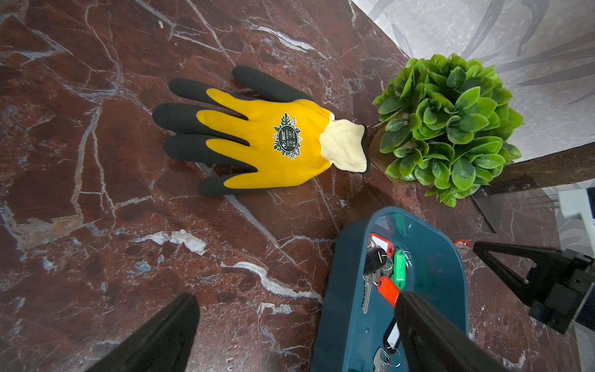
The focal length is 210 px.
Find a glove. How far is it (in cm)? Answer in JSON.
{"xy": [286, 138], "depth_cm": 23.1}
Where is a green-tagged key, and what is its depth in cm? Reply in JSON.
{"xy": [399, 259], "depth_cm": 28.6}
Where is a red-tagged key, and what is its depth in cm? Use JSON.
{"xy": [389, 291], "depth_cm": 27.0}
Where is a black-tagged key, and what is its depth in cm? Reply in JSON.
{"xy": [376, 257], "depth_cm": 27.2}
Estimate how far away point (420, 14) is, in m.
0.405
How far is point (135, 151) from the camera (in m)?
0.185
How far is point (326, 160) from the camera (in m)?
0.249
